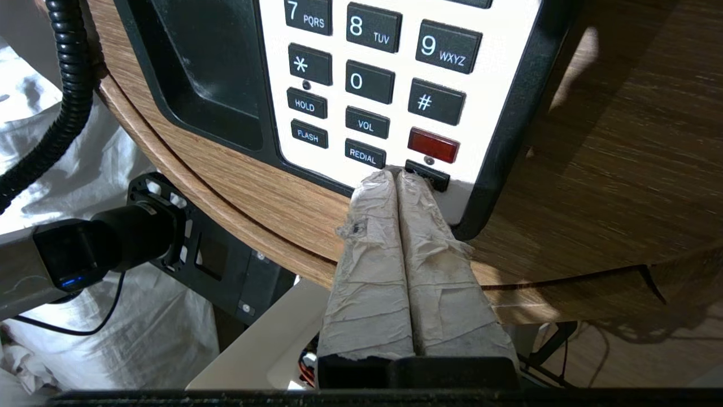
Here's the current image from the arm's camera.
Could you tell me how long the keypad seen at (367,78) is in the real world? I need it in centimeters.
1.5 cm.
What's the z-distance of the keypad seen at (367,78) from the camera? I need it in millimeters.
105 mm.
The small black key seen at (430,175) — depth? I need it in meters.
0.119 m.
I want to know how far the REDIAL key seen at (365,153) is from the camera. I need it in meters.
0.125 m.
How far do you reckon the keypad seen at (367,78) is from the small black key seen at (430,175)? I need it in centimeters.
3.7 cm.
